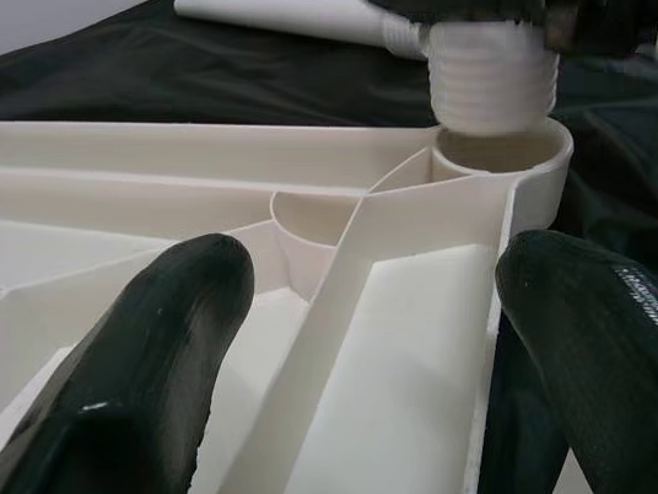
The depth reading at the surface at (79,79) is 17.2 inches.
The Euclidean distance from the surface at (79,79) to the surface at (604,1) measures 16.8 inches.
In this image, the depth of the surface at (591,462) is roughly 2.9 inches.
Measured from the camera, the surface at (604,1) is 5.6 inches away.
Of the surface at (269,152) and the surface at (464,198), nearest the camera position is the surface at (464,198).
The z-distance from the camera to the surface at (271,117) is 13.3 inches.
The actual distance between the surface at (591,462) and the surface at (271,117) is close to 11.8 inches.
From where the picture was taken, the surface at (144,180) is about 10.2 inches away.
